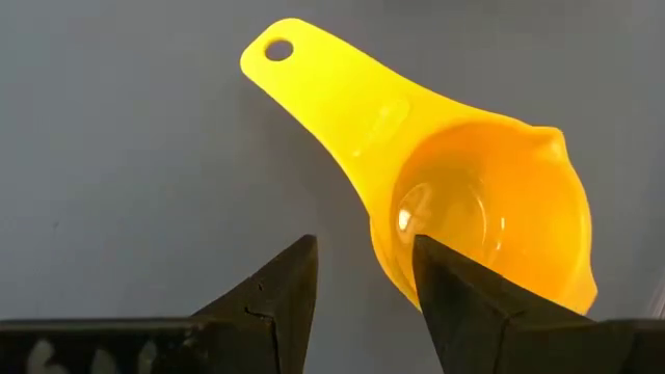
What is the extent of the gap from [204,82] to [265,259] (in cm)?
7.1

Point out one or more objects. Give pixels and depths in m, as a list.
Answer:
- bowl [488,208]: 0.126 m

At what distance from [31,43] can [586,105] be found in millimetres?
240

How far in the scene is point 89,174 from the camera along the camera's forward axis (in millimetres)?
116

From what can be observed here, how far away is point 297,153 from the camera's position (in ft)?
0.436

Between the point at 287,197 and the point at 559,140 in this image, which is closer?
the point at 559,140

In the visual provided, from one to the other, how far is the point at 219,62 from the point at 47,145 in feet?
0.216

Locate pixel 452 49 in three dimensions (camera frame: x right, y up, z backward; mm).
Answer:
(54, 65, -155)

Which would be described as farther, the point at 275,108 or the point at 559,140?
the point at 275,108

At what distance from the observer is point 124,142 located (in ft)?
0.392

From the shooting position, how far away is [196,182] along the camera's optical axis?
123 millimetres

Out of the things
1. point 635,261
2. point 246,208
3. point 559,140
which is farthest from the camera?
point 635,261

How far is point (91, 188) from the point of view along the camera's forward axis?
0.378 feet

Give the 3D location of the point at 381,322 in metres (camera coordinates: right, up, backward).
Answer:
(0.018, -0.052, -0.131)

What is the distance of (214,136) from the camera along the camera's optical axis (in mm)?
127

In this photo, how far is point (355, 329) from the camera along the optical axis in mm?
128

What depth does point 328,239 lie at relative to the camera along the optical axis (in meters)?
0.131

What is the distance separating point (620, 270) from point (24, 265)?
24.3cm
